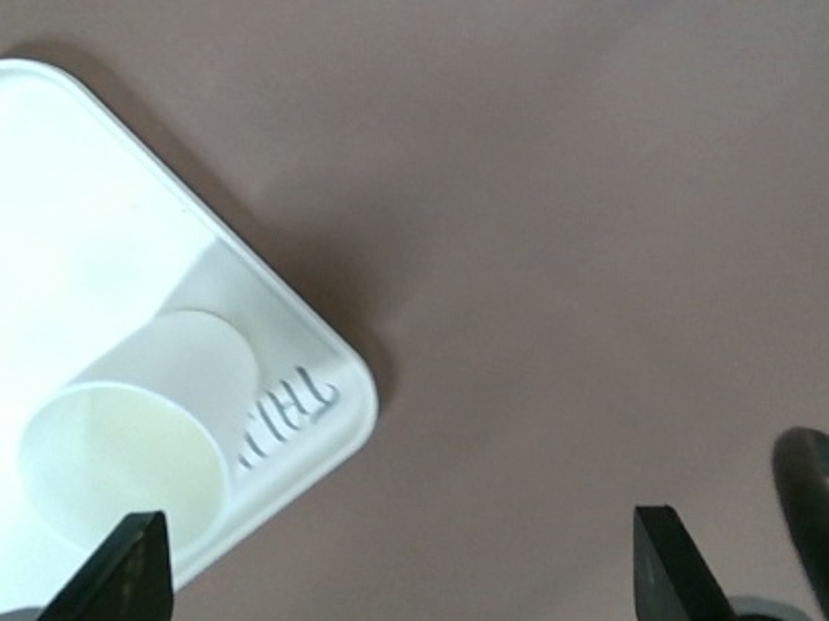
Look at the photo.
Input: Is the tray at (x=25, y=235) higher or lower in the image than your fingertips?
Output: In the image, the tray at (x=25, y=235) appears higher than the fingertips.
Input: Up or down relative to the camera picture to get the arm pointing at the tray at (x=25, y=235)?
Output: Up, in its own frame.
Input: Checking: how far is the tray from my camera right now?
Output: It's roughly 33.0 centimeters from the lens.
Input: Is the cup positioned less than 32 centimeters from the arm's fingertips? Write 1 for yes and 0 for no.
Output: 1
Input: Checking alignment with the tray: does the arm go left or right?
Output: The tray? left.
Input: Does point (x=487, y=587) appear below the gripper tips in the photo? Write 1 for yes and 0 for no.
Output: 1.
